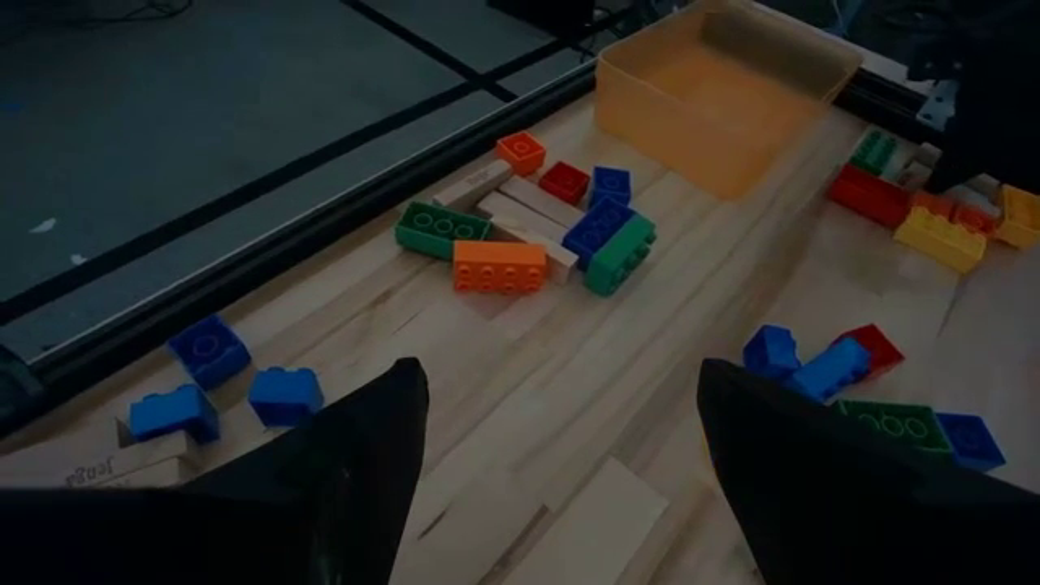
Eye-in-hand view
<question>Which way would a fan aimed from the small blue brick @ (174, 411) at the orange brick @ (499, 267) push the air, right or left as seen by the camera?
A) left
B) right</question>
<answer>B) right</answer>
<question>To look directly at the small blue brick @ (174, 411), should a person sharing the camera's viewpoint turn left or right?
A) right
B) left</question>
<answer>B) left</answer>
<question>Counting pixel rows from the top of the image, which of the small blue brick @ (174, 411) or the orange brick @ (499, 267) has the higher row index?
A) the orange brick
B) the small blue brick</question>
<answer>B) the small blue brick</answer>
